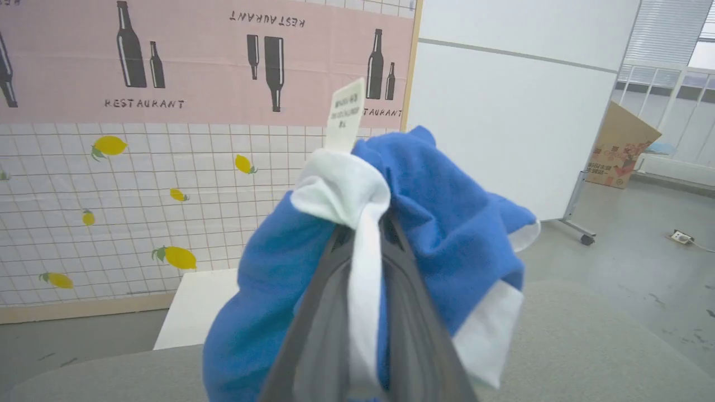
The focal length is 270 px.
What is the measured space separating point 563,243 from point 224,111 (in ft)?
5.985

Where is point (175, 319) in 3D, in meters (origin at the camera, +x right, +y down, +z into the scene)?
(-0.481, 0.345, 0.706)

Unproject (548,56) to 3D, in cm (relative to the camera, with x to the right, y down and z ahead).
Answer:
(81.6, -57.2, 112.5)

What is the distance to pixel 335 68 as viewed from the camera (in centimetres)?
73.5

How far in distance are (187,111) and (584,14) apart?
60.93 inches

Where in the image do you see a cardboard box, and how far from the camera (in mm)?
[620, 145], 2518 mm

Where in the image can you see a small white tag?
(344,114)

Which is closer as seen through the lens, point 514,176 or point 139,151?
point 139,151

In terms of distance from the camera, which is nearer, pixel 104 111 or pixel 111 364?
pixel 111 364

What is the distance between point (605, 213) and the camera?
6.391 feet

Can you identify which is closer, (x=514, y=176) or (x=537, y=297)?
(x=537, y=297)

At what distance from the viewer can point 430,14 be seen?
0.920 m

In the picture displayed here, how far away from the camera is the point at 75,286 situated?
77.3 cm

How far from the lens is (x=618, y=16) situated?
1145 mm

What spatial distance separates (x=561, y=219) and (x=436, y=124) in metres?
1.140

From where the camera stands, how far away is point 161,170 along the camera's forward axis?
71.6 cm

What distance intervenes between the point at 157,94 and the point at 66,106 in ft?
0.668

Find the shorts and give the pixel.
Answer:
[447, 223]

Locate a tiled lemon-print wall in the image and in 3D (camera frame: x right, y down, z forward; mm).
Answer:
(111, 184), at (-644, -15, 694)

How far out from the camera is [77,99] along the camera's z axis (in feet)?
1.976

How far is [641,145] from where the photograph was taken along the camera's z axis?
94.08 inches
